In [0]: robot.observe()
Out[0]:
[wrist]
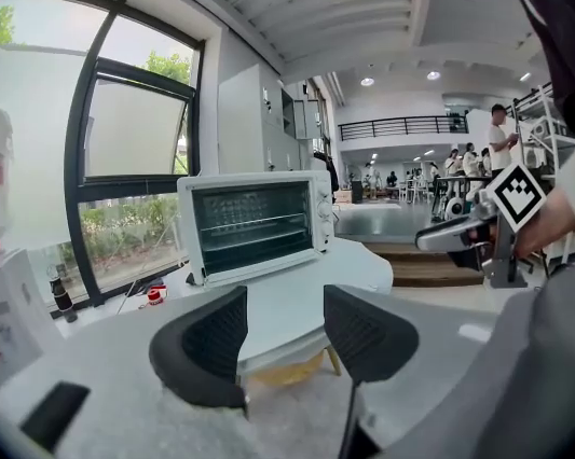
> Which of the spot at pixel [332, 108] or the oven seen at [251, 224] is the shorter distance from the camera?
oven seen at [251, 224]
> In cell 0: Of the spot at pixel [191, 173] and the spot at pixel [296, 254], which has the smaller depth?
spot at pixel [296, 254]
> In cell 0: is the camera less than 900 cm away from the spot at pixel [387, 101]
yes
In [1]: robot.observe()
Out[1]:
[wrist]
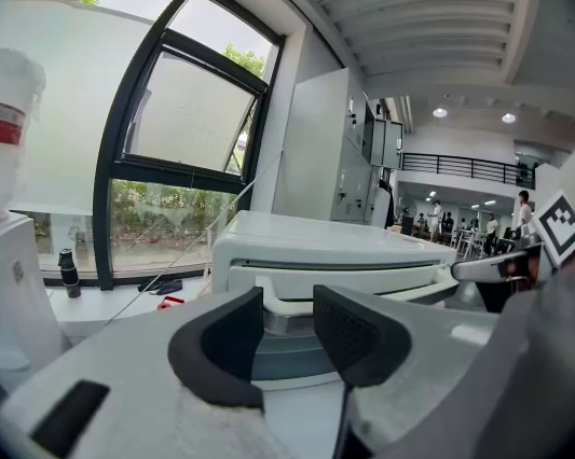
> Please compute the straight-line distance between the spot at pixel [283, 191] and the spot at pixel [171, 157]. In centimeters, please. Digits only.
75
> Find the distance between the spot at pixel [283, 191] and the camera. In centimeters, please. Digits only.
99
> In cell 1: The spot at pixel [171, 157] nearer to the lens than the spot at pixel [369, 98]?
yes
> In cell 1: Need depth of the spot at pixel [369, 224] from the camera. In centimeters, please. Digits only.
135
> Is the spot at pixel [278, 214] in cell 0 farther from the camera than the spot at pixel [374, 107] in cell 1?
no
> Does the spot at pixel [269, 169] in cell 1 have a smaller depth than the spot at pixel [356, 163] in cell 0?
yes
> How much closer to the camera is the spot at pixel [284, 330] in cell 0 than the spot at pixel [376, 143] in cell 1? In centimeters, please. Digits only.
84
